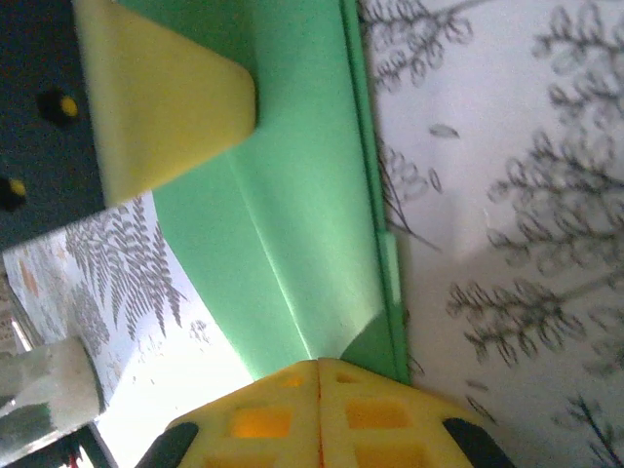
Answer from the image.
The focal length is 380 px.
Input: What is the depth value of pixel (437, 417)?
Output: ~0.063 m
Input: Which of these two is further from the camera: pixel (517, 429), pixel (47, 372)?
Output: pixel (47, 372)
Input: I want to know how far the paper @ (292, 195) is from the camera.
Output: ~0.089 m
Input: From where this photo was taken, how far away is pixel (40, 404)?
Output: ~0.250 m
